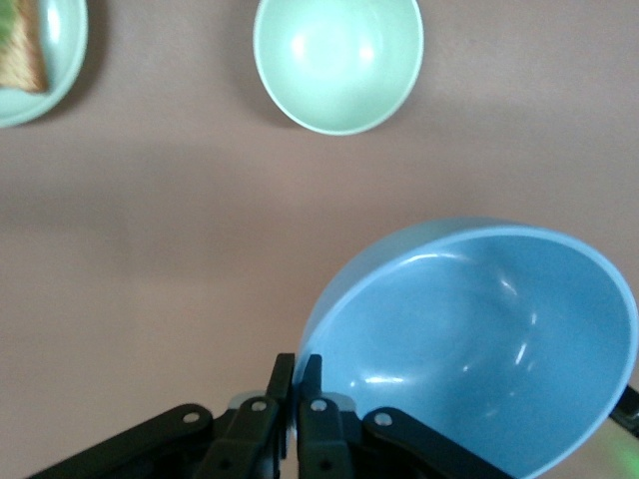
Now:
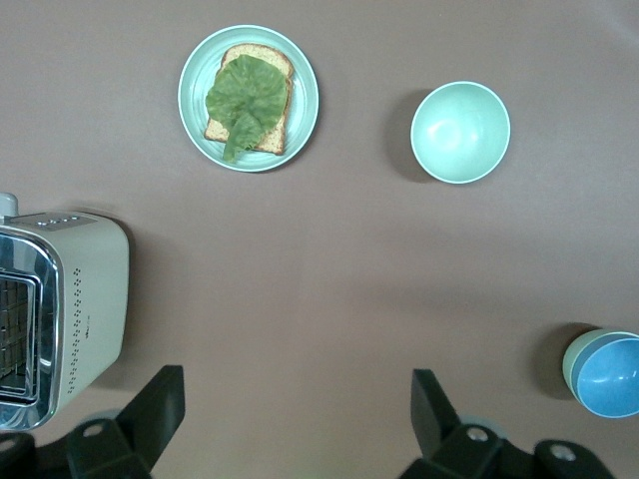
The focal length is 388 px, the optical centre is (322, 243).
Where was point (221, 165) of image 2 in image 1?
out of view
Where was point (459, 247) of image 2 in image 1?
[357, 220]
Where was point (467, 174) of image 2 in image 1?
[360, 116]
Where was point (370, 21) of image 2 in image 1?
out of view
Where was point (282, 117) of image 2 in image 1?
[19, 19]
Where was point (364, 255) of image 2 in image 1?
[220, 241]
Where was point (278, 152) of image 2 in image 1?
[29, 88]
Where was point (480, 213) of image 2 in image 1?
[385, 169]
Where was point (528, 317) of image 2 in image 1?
hidden
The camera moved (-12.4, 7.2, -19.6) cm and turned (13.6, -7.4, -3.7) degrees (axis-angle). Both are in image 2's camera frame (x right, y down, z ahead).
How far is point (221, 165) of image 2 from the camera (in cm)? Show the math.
Match in image 1: out of view, so can't triangulate
Depth by eye ≈ 58.7 cm
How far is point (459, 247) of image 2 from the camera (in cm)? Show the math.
Match in image 1: (357, 220)
Lens distortion: small
Without the rotation = (357, 220) rotated by (-13.6, 7.4, 3.7) degrees = (408, 318)
Disparity in y = 318 − 247 = 71 px
Pixels from centre = 318 − 243 = 75 px
Depth = (focal length × move down − pixels from centre × move ahead) / disparity = (388 × 7.2 − 75 × (-19.6)) / 71 = (2793.6 − (-1470)) / 71 = 4263.6 / 71 = 60.1 cm
